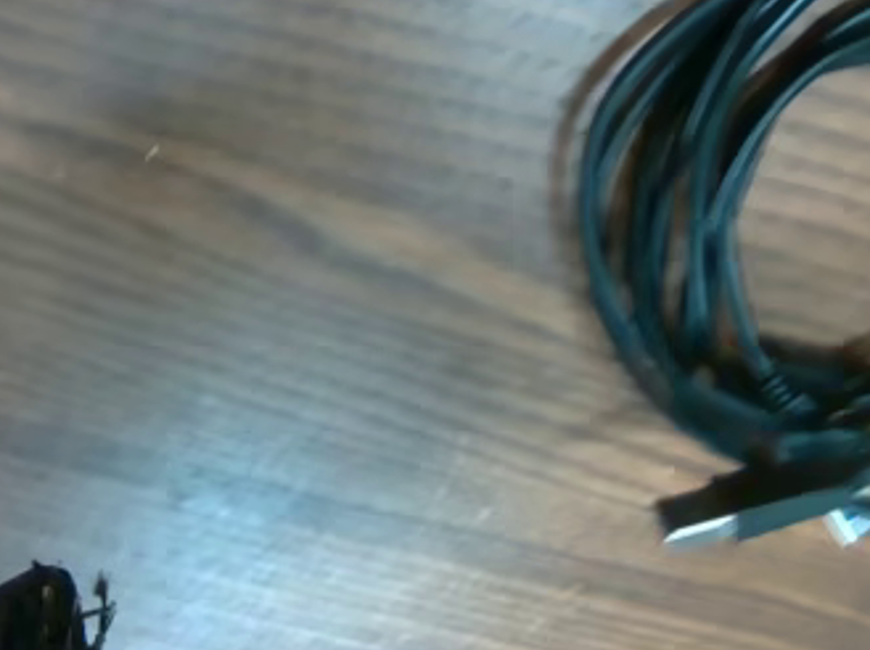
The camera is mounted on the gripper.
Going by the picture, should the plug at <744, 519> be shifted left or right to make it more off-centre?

right

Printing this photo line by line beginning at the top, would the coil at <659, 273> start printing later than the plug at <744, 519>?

no

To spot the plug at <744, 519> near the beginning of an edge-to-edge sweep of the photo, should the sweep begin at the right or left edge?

right

